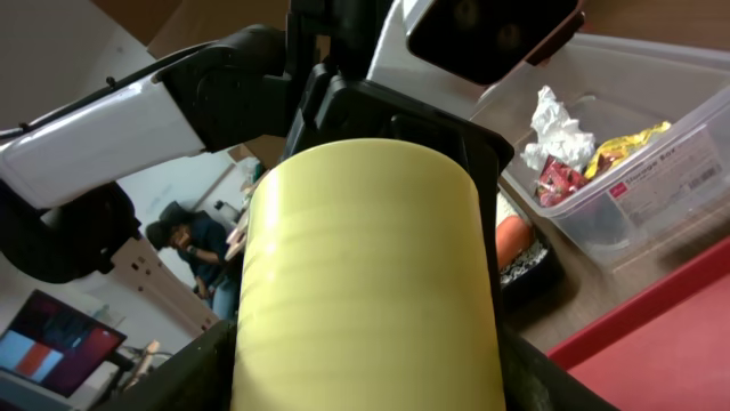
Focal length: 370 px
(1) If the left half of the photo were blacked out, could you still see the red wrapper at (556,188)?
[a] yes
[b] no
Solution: a
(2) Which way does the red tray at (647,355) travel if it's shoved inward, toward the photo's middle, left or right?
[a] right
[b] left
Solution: b
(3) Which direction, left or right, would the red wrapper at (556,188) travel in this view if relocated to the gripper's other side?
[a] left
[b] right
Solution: a
